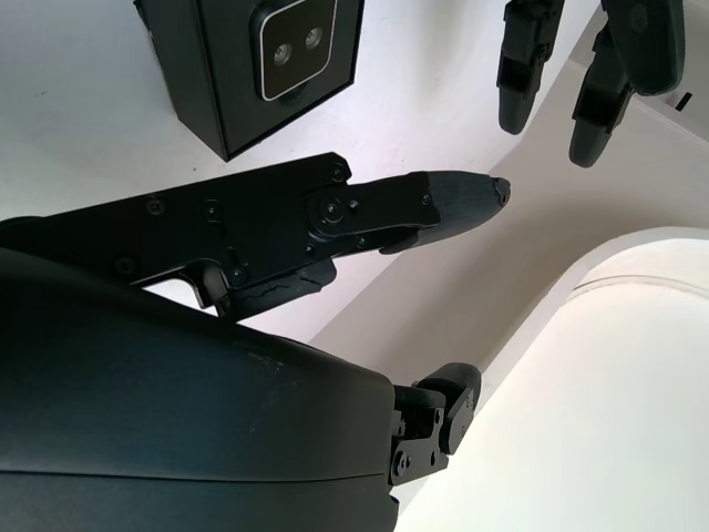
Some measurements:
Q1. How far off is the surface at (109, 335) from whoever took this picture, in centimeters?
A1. 5.2cm

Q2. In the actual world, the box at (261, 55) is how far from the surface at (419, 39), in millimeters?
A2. 208mm

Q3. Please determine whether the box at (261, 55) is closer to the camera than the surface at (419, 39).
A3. Yes

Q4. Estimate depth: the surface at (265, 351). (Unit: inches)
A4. 2.7in

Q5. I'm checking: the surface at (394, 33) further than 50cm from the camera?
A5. No

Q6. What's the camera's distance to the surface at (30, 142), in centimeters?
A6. 16.5cm

